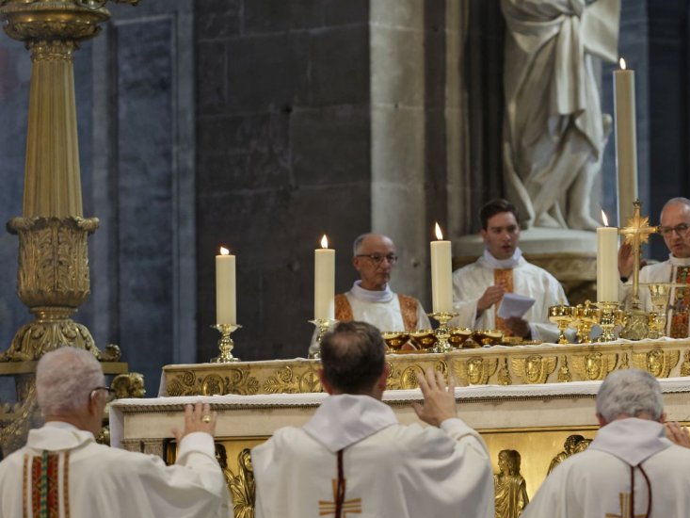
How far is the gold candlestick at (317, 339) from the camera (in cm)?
1502.1
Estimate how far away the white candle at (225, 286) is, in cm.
1498.7
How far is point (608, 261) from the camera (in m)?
13.957
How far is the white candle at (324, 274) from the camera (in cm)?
1491.8
